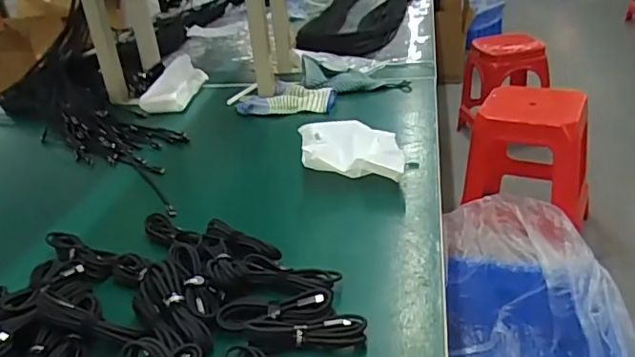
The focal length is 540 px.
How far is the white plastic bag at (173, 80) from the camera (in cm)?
112.2
